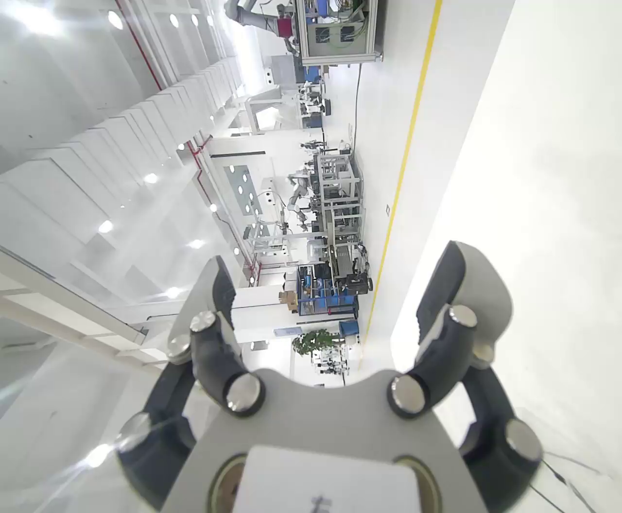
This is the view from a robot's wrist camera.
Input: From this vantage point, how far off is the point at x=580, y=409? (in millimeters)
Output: 197 millimeters
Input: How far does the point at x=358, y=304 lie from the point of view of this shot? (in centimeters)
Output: 572 centimeters
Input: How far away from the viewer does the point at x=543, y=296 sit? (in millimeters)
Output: 225 millimeters
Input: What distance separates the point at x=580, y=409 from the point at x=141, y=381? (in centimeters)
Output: 614 centimeters
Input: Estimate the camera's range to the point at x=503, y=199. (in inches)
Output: 10 inches
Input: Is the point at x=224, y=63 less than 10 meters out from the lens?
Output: yes
